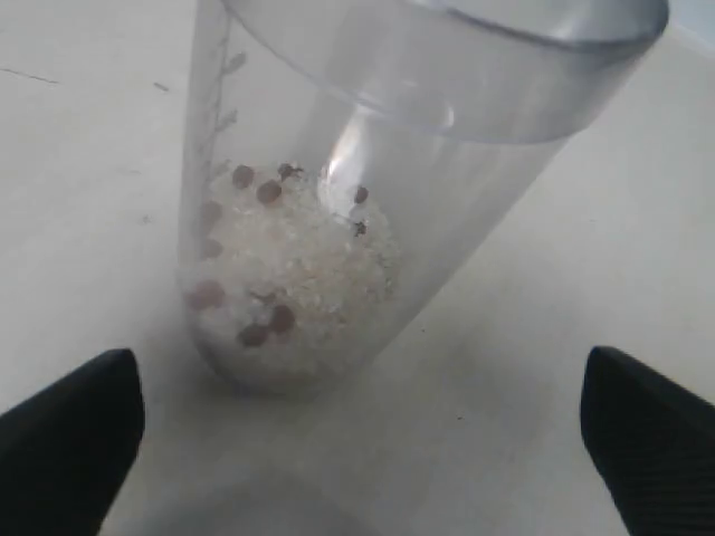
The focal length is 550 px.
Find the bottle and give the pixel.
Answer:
(303, 246)

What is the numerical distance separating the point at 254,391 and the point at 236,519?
0.041 m

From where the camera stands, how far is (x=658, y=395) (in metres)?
0.094

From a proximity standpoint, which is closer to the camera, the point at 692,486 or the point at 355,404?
the point at 692,486

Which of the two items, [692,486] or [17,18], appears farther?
[17,18]

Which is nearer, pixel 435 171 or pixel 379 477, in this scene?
pixel 379 477

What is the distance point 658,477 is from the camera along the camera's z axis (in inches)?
3.69

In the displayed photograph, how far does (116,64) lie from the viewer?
11.03 inches

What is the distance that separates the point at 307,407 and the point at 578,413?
0.114 meters

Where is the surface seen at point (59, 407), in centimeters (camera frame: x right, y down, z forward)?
(-4.9, 2.7, 9.1)

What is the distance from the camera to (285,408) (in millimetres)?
191

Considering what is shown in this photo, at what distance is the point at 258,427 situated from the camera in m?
0.185

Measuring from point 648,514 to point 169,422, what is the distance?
137 mm

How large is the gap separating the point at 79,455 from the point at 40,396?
0.012m

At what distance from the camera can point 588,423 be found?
0.387 feet

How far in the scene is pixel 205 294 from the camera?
0.680 ft

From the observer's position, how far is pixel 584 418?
4.71 inches

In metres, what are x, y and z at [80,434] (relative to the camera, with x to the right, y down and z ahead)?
(-0.048, 0.033, 0.096)
